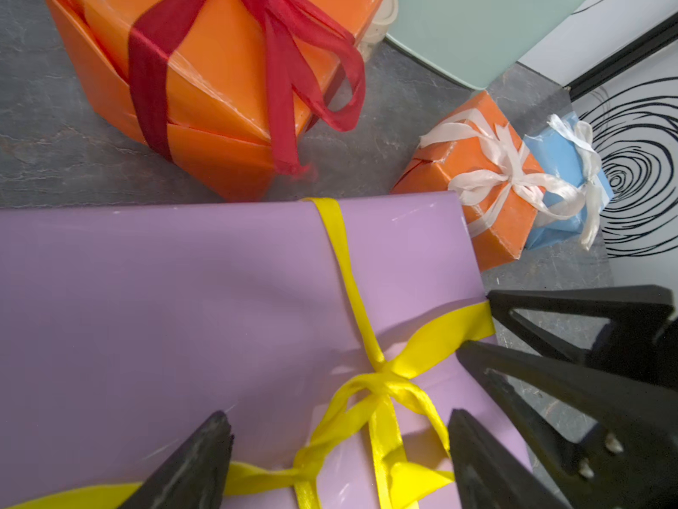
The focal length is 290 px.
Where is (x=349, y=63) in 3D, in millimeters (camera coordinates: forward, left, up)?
(186, -7, 115)

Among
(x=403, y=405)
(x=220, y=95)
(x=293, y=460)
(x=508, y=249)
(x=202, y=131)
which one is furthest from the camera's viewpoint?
(x=508, y=249)

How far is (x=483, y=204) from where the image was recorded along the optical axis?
0.283 metres

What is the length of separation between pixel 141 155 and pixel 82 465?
0.212m

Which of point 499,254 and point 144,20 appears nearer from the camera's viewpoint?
point 144,20

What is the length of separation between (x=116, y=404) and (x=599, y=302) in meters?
0.212

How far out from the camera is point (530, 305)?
16.7 cm

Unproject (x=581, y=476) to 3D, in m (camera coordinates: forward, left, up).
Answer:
(0.123, -0.104, -0.089)

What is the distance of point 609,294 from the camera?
0.493ft

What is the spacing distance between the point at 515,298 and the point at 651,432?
0.082 meters

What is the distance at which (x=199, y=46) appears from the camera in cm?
15.1

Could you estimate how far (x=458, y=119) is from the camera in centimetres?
31.0

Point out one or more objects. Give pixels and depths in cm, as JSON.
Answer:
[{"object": "yellow ribbon bow", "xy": [378, 383], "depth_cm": 12.0}]

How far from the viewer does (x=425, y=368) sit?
141 millimetres

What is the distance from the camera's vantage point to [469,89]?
432 mm

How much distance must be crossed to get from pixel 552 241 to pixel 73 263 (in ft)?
1.618

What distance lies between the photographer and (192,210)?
0.365 ft

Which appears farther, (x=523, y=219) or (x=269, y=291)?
(x=523, y=219)
